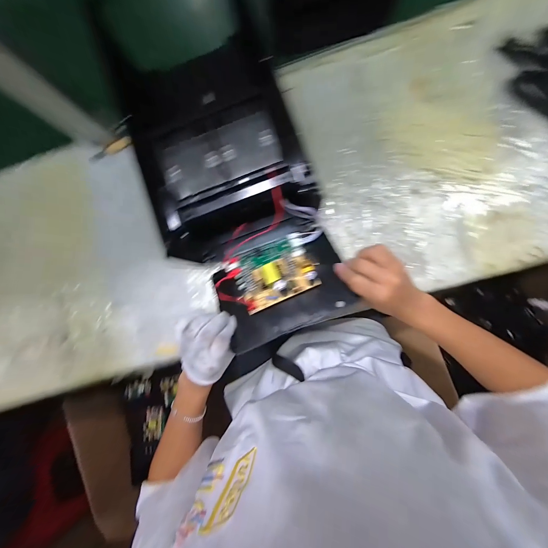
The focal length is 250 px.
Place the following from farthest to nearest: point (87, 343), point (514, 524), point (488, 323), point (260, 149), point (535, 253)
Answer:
point (488, 323) → point (87, 343) → point (535, 253) → point (260, 149) → point (514, 524)

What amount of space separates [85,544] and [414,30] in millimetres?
1464

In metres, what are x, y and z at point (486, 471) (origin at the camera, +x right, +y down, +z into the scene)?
(0.164, 0.153, 0.195)

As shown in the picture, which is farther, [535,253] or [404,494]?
[535,253]

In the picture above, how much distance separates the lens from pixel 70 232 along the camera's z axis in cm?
52.6

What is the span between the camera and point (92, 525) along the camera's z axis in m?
0.771

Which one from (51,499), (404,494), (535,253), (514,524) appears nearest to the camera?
(514,524)

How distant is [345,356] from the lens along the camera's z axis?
47.0 cm

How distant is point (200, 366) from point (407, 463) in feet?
0.776

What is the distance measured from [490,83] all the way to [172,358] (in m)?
0.660

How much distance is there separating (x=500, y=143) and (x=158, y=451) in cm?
72.5

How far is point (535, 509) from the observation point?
16.5 cm

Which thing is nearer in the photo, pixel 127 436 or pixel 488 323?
pixel 488 323

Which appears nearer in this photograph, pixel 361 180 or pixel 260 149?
pixel 260 149

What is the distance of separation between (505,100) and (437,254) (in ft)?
0.810

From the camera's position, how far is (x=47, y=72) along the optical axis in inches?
12.39

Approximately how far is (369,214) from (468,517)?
34.6 centimetres

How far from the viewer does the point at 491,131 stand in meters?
0.381

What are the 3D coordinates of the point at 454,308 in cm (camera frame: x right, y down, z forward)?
(51.7, 9.9, 71.9)

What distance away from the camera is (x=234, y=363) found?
60.3 centimetres

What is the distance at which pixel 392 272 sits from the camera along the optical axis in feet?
1.034

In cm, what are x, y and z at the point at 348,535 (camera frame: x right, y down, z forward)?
(5.3, 18.7, 18.0)

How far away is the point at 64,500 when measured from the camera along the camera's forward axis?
872 millimetres
